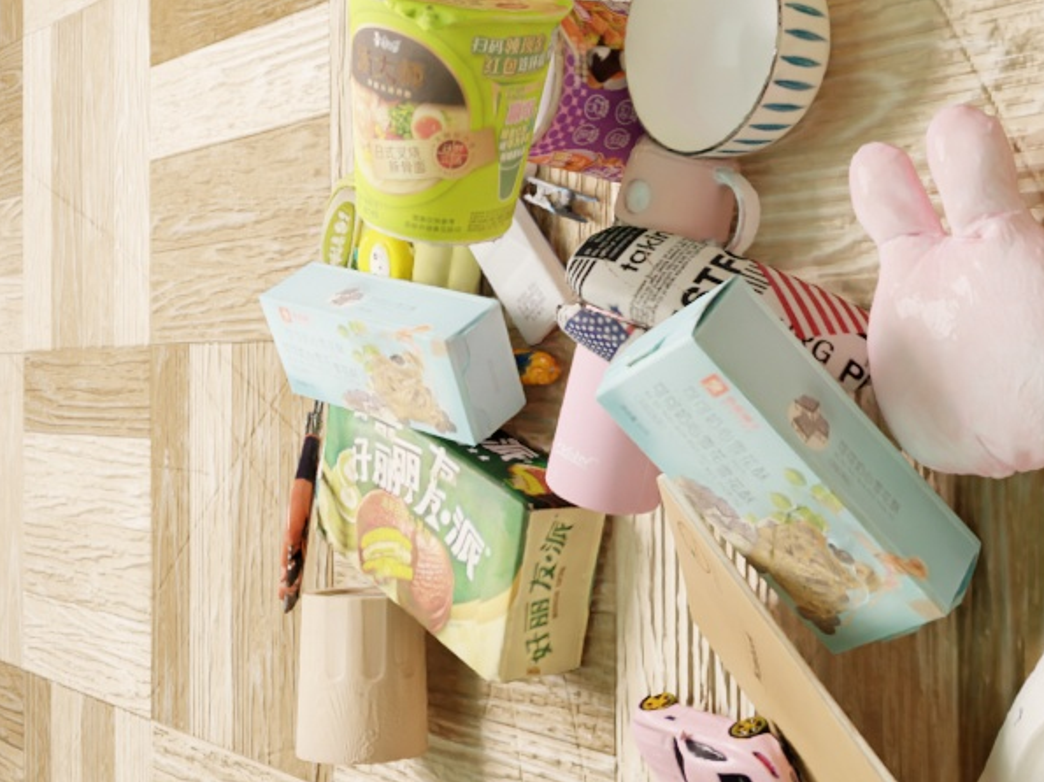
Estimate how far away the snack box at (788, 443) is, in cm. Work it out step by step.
Opposite edges: (655, 326), (926, 624)
True span across the view ≈ 18.1 cm
Span in the image = √((926 − 655)² + (624 − 326)²) = 403 px
Focal length ≈ 1610 px
Depth = focal length × true span ÷ span in the image = 1610 × 18.1 ÷ 403 = 72.3 cm
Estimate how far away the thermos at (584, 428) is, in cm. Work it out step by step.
Opposite edges: (703, 160), (596, 512)
True span across the view ≈ 19.5 cm
Span in the image = √((703 − 596)² + (512 − 160)²) = 368 px
Depth = focal length × true span ÷ span in the image = 1610 × 19.5 ÷ 368 = 85.3 cm
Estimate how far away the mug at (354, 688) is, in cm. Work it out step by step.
Opposite edges: (360, 591), (360, 765)
True span across the view ≈ 11.5 cm
Span in the image = 765 − 591 = 174 px
Depth = focal length × true span ÷ span in the image = 1610 × 11.5 ÷ 174 = 106.4 cm
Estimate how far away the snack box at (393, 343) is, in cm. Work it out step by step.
Opposite edges: (264, 316), (520, 381)
True span across the view ≈ 16.3 cm
Span in the image = √((520 − 264)² + (381 − 316)²) = 264 px
Depth = focal length × true span ÷ span in the image = 1610 × 16.3 ÷ 264 = 99.4 cm
